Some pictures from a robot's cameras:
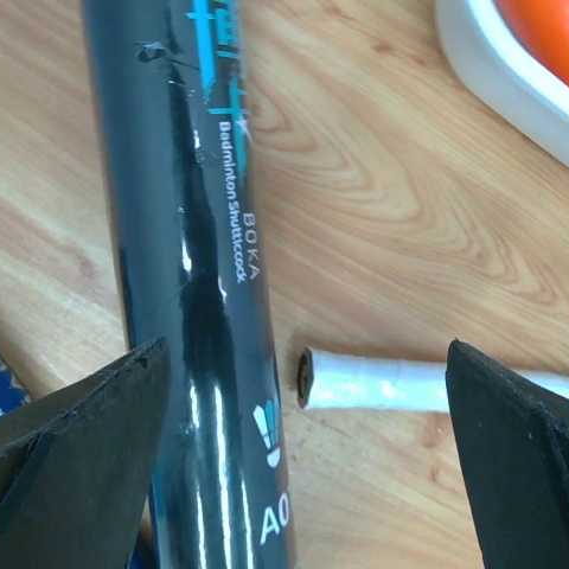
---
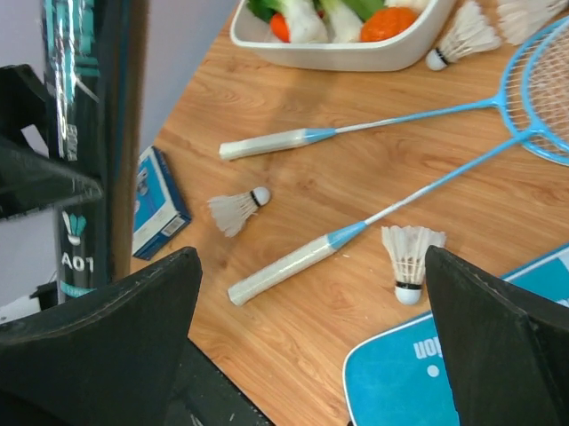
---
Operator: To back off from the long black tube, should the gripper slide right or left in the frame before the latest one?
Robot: right
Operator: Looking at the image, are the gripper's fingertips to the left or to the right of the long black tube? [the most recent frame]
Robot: right
